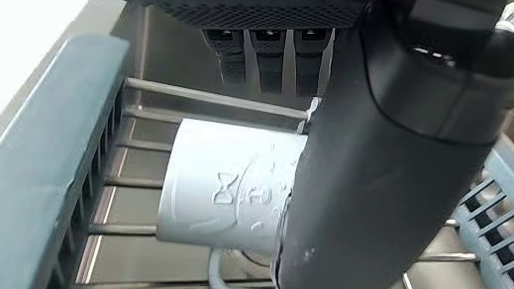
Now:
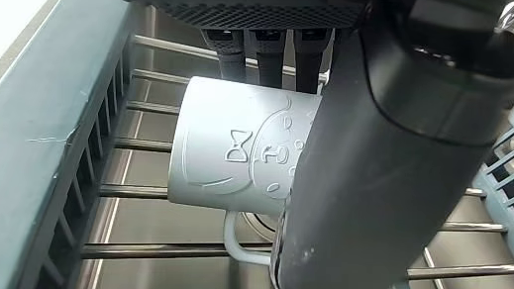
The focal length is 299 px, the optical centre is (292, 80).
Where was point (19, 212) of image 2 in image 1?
[24, 260]
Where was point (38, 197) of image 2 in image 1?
[40, 245]
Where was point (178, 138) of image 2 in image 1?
[168, 182]
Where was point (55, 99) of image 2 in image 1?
[56, 149]
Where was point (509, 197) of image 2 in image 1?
[481, 227]
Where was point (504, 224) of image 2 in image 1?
[477, 253]
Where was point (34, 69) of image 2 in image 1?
[35, 120]
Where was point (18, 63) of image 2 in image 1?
[21, 115]
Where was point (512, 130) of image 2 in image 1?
hidden
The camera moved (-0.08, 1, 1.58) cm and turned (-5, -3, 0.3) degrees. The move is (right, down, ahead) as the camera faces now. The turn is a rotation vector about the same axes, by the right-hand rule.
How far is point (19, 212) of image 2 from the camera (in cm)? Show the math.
In image 1: (24, 260)
Lens distortion: small
Corrected for the turn = (24, 260) rotated by (5, 3, -0.3) degrees = (63, 221)
Disparity in x = 63 - 19 = 44 px
Pixels from centre = 63 - 292 = -229 px
Depth = (focal length * move right - pixels from centre * move ahead) / disparity = (299 * (-0.08) - (-229) * 1.58) / 44 = (-23.92 - (-361.82)) / 44 = 337.9 / 44 = 7.7 cm
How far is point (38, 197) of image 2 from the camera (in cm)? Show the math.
In image 1: (40, 245)
Lens distortion: small
Corrected for the turn = (40, 245) rotated by (5, 3, -0.3) degrees = (76, 208)
Disparity in x = 76 - 38 = 38 px
Pixels from centre = 76 - 292 = -216 px
Depth = (focal length * move right - pixels from centre * move ahead) / disparity = (299 * (-0.08) - (-216) * 1.58) / 38 = (-23.92 - (-341.28)) / 38 = 317.36 / 38 = 8.4 cm
